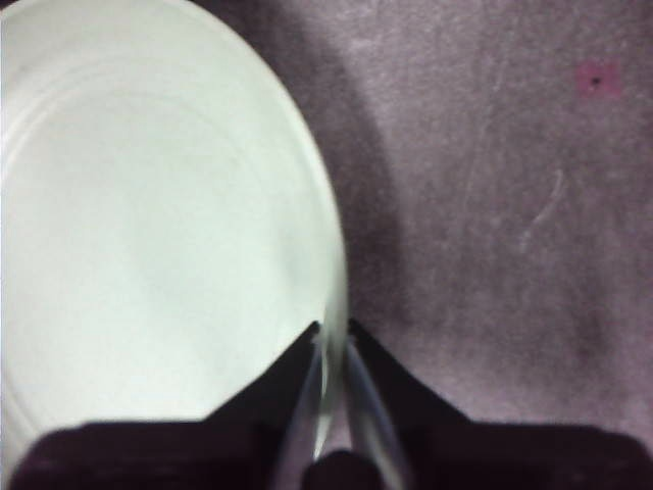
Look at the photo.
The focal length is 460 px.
[request] Which lies at the greater depth: pixel (230, 320) or pixel (625, 403)?
[reply] Pixel (230, 320) is the more distant one.
[request] How far back from the lens is pixel (37, 140) (metres)?
[reply] That's 0.180 m.
[request] what depth is pixel (313, 107) at
(in metres)
[reply] 0.155 m or so.
